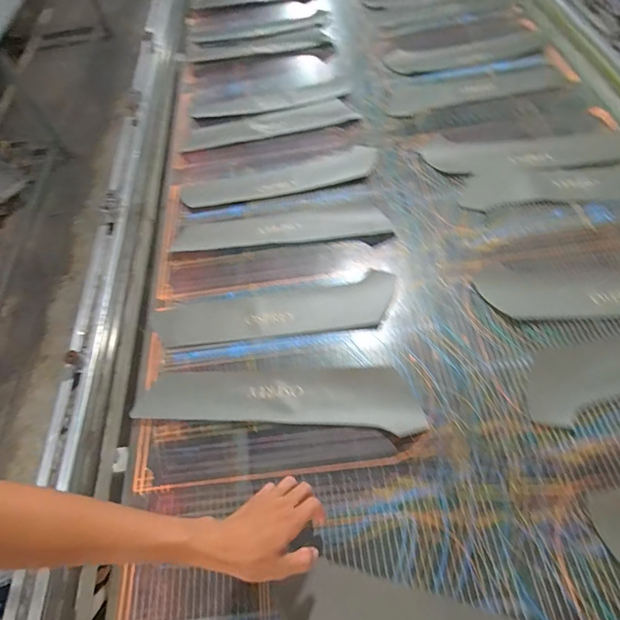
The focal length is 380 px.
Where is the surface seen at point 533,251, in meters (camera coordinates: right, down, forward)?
(0.430, -0.113, 0.732)

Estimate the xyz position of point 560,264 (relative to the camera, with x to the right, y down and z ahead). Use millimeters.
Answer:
(466, -85, 706)

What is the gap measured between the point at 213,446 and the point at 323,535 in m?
0.208

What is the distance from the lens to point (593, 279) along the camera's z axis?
68.6cm

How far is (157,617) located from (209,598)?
70 mm

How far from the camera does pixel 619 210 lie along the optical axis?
760 mm

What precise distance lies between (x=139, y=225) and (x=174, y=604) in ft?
2.296

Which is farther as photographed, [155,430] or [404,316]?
[404,316]

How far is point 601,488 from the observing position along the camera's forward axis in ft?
1.690

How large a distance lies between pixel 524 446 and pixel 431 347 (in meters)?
0.195

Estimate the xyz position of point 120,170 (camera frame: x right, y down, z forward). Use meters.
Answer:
(-0.465, -0.343, 0.931)

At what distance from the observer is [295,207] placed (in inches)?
32.84

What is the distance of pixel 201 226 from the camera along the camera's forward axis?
829 mm

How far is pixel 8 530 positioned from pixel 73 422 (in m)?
0.342

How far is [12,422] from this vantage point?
1.428 meters

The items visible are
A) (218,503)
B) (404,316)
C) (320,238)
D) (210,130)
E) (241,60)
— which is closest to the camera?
(218,503)

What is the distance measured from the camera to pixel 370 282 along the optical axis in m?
0.719

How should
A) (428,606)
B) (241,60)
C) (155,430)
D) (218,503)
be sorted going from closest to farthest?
(428,606) < (218,503) < (155,430) < (241,60)

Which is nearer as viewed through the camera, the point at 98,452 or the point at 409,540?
the point at 409,540

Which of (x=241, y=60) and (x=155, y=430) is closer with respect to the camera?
(x=155, y=430)

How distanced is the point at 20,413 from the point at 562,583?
5.596 feet

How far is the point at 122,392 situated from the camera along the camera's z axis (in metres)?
0.656

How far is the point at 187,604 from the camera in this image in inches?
19.64
